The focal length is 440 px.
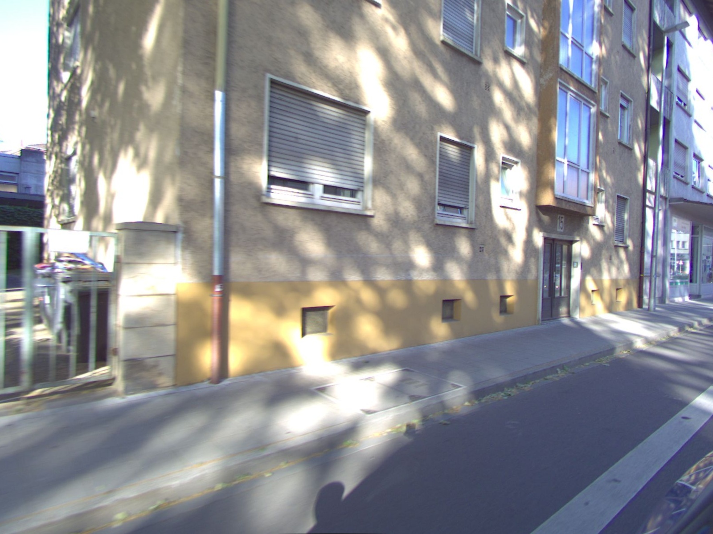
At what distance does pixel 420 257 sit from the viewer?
7269 mm

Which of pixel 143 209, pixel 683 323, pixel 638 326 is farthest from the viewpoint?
pixel 683 323

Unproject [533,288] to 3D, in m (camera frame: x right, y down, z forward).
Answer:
(3.87, 0.45, 9.92)

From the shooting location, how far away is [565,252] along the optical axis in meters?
11.9

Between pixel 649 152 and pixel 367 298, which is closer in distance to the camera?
pixel 367 298

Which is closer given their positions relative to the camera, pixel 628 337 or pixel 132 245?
pixel 132 245

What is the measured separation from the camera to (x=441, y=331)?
7.72 meters

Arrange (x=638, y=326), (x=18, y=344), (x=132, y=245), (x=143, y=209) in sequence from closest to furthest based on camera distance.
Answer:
1. (x=132, y=245)
2. (x=143, y=209)
3. (x=18, y=344)
4. (x=638, y=326)

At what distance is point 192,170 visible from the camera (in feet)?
15.2

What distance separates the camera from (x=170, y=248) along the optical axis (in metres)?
4.48

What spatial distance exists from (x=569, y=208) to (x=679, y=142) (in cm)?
1140

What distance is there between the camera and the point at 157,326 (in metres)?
4.42

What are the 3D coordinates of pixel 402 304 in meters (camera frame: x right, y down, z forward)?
(0.71, 0.56, 6.97)

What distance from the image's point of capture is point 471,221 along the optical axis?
8.16 metres

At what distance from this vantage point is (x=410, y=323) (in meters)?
7.13

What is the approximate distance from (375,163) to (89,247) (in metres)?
3.93

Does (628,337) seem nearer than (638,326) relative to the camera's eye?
Yes

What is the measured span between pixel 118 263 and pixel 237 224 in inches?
51.0

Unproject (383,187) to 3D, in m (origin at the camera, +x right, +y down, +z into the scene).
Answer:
(0.41, -1.15, 6.64)

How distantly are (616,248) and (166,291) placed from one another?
13160 mm

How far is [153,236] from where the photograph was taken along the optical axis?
172 inches

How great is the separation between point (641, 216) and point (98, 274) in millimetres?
15880

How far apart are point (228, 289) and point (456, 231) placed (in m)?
4.47
